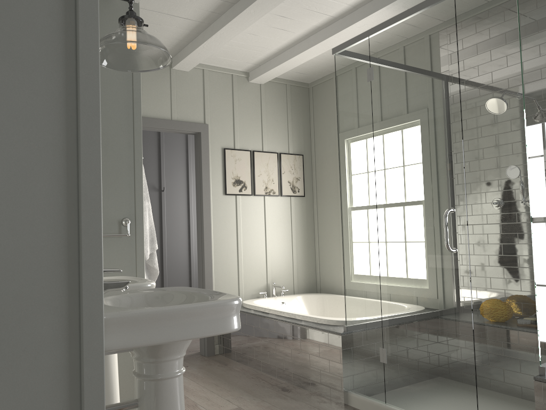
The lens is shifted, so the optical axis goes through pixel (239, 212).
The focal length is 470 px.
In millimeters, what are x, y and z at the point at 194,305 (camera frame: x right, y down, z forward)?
(-143, 292, 1485)

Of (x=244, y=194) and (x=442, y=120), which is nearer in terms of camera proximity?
(x=442, y=120)

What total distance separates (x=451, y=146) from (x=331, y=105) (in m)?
2.64

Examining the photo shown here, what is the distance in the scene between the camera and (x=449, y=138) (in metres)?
2.45

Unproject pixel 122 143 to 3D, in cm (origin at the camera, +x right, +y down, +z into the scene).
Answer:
(-76, -44, 305)

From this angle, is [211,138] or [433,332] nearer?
[433,332]

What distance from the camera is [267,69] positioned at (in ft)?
14.9

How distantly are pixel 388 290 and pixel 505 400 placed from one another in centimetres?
81

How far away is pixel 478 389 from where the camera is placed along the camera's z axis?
2316mm

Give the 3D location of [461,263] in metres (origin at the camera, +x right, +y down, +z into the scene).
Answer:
(1.12, 0.26, 2.39)

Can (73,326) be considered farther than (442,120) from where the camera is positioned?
No

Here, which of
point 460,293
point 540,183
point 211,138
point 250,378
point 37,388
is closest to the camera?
point 37,388

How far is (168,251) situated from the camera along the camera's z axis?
5670 millimetres

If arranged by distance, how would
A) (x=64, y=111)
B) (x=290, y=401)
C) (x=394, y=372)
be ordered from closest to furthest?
1. (x=64, y=111)
2. (x=394, y=372)
3. (x=290, y=401)

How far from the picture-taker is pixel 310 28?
384 cm

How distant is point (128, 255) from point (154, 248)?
245 millimetres

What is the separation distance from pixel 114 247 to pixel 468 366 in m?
2.11

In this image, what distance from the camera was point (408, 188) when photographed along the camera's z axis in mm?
2667

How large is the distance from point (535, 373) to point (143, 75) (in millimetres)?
3631

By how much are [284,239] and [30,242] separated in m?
3.97

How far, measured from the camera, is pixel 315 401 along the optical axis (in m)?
3.12

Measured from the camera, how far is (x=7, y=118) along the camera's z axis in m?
1.10

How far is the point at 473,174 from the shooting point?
234 cm
